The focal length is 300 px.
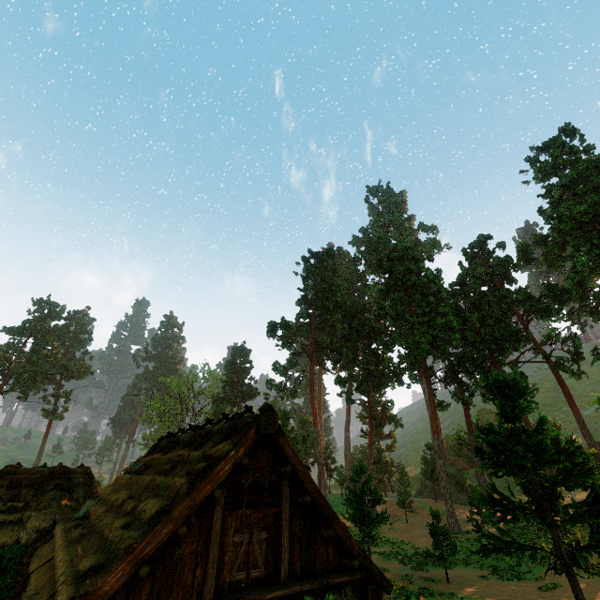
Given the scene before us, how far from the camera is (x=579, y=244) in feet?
101

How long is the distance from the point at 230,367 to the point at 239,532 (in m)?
46.8

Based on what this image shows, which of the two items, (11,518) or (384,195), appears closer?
(11,518)

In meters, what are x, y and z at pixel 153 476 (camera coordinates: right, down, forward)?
(-5.08, 6.12, 10.39)

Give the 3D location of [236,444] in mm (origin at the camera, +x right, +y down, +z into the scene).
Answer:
(-1750, 4006, 8297)

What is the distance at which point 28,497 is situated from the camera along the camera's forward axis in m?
15.3

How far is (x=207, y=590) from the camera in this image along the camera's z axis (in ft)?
22.7

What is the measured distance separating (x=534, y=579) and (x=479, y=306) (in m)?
22.9

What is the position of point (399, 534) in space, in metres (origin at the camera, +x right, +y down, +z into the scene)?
(9.02, 21.22, 27.11)

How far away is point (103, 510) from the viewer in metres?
10.7

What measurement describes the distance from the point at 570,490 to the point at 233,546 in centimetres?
1128

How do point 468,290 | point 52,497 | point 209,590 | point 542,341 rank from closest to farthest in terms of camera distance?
point 209,590
point 52,497
point 542,341
point 468,290

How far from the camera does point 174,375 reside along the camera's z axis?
72.3 m

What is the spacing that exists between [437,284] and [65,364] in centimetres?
7016

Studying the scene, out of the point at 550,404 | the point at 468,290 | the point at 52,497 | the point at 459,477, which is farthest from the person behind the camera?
the point at 550,404

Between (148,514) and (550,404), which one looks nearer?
(148,514)

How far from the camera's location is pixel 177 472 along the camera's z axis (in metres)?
9.63

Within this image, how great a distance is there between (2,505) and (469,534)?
32058 millimetres

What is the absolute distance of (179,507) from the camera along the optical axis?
6895mm

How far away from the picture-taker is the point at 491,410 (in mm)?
58062

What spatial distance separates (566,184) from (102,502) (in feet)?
157

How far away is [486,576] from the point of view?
18.7 metres

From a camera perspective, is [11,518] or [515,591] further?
[515,591]
